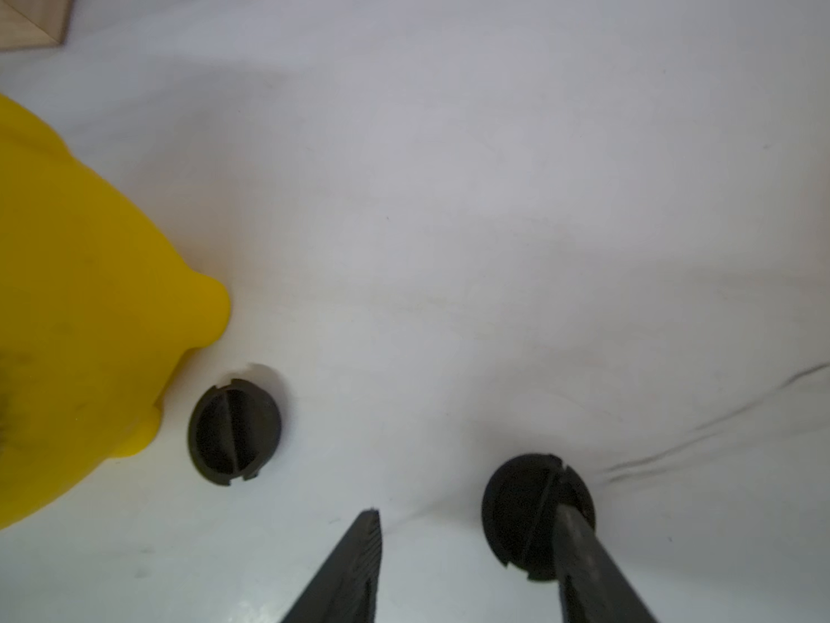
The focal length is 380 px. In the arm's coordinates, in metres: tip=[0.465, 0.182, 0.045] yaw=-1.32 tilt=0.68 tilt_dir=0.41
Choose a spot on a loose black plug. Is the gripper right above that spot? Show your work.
Loose black plug: pixel (526, 512)
Where the gripper would land: (477, 508)
Gap right in the image ≈ 0.016 m
Gap up in the image ≈ -0.001 m
Image right, in the arm's axes = (cos(yaw), sin(yaw)) = (cos(-1.32), sin(-1.32)) = (0.248, -0.969)
Image up, in the arm's axes = (-sin(yaw), cos(yaw)) = (0.969, 0.248)
Move = gap right × image right + gap up × image up = 0.016 × (0.248, -0.969) + (-0.001) × (0.969, 0.248) = (0.003, -0.016) m
Goal = tip + move = (0.465, 0.182) + (0.003, -0.016) = (0.468, 0.166) m
Length of the move = √(0.003² + (-0.016)²) = 0.016 m
Lined up (within 0.02 m)? 0.016 < 0.02, so yes
